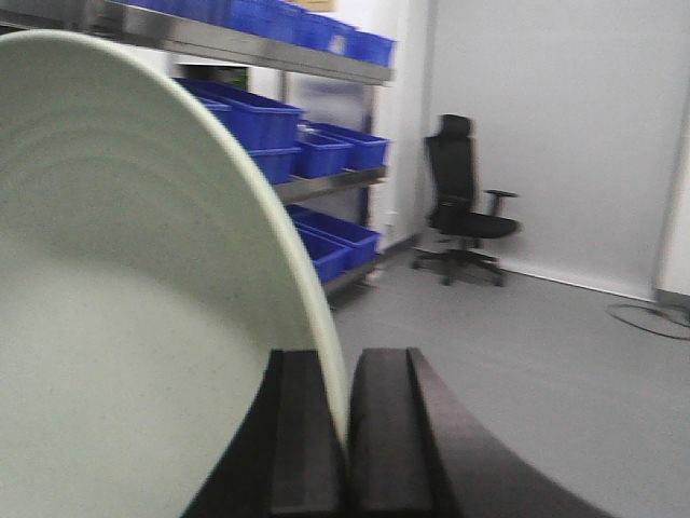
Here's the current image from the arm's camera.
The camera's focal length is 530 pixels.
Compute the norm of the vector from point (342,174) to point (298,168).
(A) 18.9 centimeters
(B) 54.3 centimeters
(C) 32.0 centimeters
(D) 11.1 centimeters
C
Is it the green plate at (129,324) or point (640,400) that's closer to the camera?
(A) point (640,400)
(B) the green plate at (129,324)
B
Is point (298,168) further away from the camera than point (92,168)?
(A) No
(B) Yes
B
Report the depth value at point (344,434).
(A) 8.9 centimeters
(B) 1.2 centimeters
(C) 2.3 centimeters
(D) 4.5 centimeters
A
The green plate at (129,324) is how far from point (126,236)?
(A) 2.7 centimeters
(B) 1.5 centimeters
A
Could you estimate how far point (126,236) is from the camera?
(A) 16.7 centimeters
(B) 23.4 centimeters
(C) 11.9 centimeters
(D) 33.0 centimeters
A
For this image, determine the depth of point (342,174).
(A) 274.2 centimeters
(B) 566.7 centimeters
A
